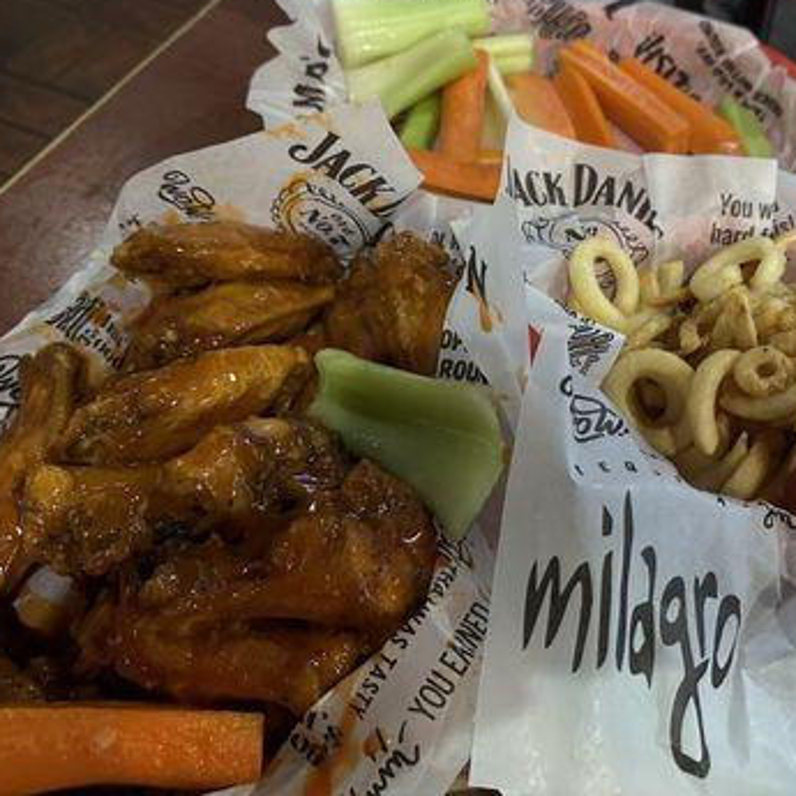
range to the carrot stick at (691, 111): 23 inches.
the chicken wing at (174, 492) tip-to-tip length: 3 inches.
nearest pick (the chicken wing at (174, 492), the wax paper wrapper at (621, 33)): The chicken wing.
